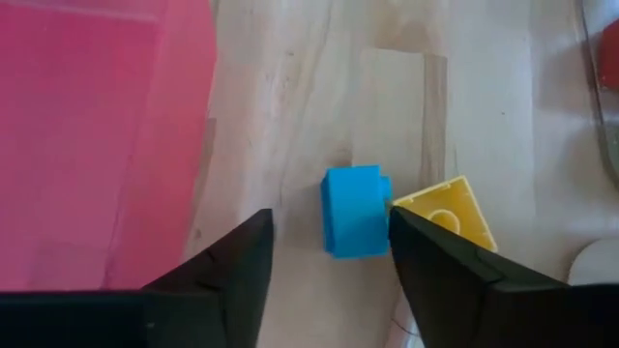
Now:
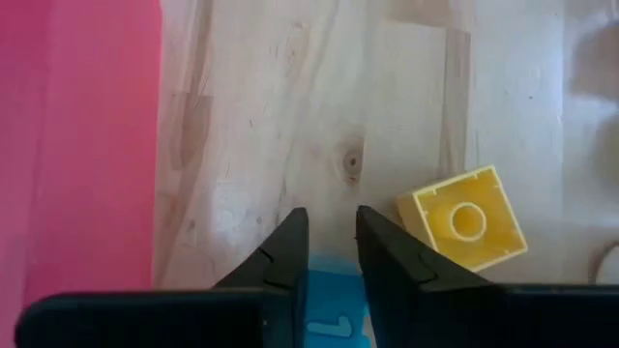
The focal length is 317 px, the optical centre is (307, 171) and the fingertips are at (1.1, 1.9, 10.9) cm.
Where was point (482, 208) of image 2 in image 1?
[455, 214]
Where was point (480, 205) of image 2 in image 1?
[453, 211]
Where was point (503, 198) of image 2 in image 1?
[474, 205]
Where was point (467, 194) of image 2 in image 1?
[441, 202]
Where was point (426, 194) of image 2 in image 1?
[404, 202]
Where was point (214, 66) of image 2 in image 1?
[214, 92]
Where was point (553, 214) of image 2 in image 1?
[526, 218]
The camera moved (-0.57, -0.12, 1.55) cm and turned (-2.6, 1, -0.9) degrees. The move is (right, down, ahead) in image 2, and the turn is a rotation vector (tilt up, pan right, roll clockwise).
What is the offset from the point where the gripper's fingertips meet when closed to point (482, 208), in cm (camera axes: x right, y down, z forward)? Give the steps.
Same point in image 1: (455, 214)
Lens distortion: small
Corrected for the turn = (455, 214) rotated by (2.6, -1, 0.9) degrees = (447, 201)
Parallax in x = 447 - 482 = -35 px
Pixels from centre = 447 - 307 = 140 px
Depth = (focal length * move right - pixels from centre * move ahead) / parallax = (317 * (-0.57) - 140 * 1.55) / (-35) = (-180.69 - 217) / (-35) = -397.69 / (-35) = 11.4 cm
Right of the camera = (x - centre x) * depth / focal length = (482 - 307) * 11.4 / 317 = 6.3 cm
Down from the camera = (y - centre y) * depth / focal length = (208 - 171) * 11.4 / 317 = 1.3 cm
Offset = (right, down, depth) - fingertips = (6.3, 1.3, 11.4) - (1.1, 1.9, 10.9) = (5.2, -0.6, 0.5) cm
Between the fingers? no
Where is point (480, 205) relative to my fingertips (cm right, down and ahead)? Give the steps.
Same point in image 1: (453, 211)
Lens distortion: small
Corrected for the turn = (453, 211) rotated by (2.6, -1, 0.9) degrees = (445, 198)
Parallax in x = 445 - 480 = -35 px
Pixels from centre = 445 - 307 = 138 px
Depth = (focal length * move right - pixels from centre * move ahead) / parallax = (317 * (-0.57) - 138 * 1.55) / (-35) = (-180.69 - 213.9) / (-35) = -394.59 / (-35) = 11.3 cm
Right of the camera = (x - centre x) * depth / focal length = (480 - 307) * 11.3 / 317 = 6.2 cm
Down from the camera = (y - centre y) * depth / focal length = (205 - 171) * 11.3 / 317 = 1.2 cm
Offset = (right, down, depth) - fingertips = (6.2, 1.2, 11.3) - (1.1, 1.9, 10.9) = (5.1, -0.7, 0.4) cm
Between the fingers? no
